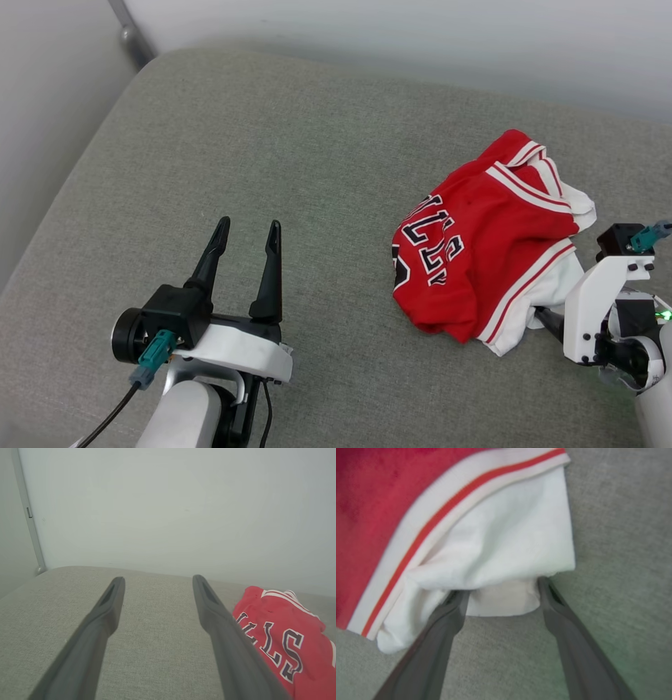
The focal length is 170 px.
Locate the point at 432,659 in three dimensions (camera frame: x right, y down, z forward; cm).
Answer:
(-2.6, 3.2, 6.2)

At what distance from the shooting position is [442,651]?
68mm

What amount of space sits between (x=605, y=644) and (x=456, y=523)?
0.303ft

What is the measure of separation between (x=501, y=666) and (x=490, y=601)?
3.9 cm

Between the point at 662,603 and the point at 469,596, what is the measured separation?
97mm

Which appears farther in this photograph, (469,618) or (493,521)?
(469,618)

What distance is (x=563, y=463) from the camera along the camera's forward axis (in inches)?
3.22

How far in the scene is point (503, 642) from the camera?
3.80 inches

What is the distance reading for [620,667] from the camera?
85mm

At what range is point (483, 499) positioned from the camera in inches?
2.75

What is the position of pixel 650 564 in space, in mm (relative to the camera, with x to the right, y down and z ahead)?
(70, -4, 80)

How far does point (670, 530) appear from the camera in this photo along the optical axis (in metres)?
0.08

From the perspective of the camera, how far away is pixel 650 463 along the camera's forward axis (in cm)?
7.9

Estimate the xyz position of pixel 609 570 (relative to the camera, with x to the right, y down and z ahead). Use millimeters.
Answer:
(52, -1, 84)

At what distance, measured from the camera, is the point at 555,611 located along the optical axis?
7.7cm

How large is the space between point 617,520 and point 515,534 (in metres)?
0.05

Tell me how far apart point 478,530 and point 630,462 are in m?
0.08

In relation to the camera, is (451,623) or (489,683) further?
(489,683)

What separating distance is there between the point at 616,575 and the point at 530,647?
0.188 ft

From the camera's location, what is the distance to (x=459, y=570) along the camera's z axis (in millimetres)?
72
